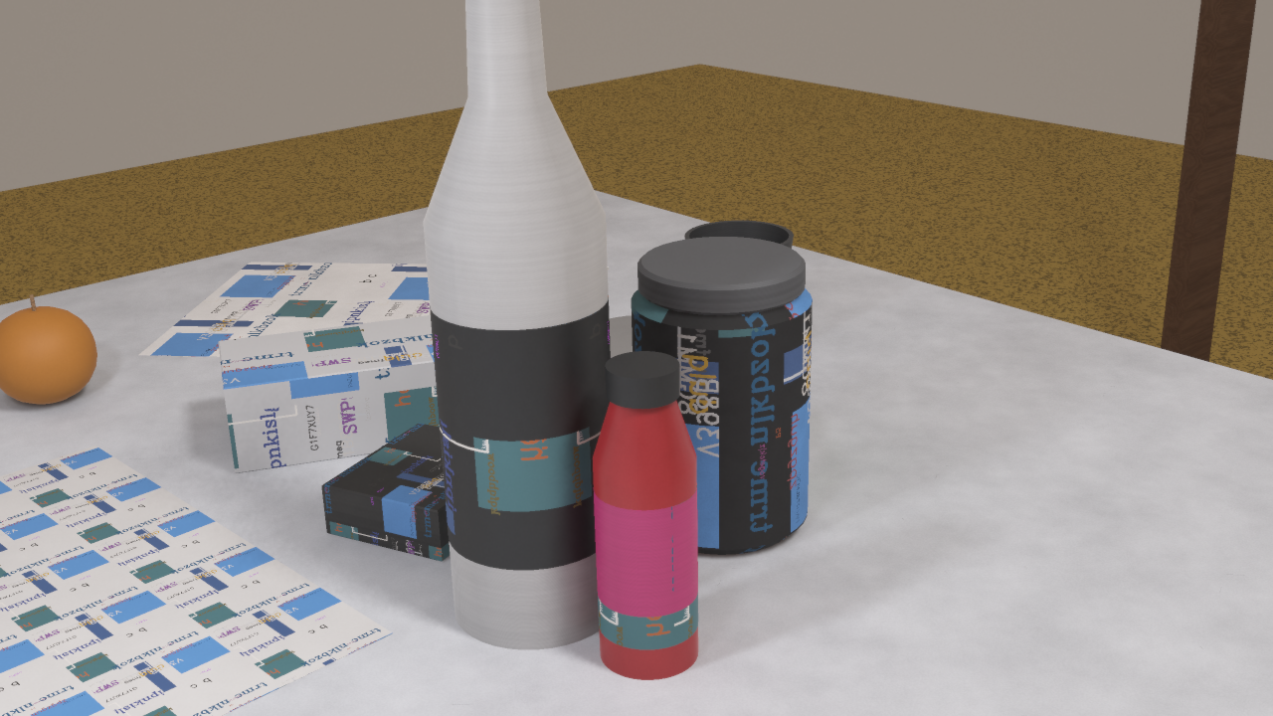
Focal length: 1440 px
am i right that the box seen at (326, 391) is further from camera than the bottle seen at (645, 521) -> yes
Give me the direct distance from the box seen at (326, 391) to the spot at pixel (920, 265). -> 3352 mm
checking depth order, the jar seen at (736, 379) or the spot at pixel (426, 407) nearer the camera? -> the jar seen at (736, 379)
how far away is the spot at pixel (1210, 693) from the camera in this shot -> 589 mm
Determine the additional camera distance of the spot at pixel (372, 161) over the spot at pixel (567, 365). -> 4721 mm
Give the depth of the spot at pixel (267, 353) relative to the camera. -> 833 mm
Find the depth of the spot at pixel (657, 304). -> 673 mm
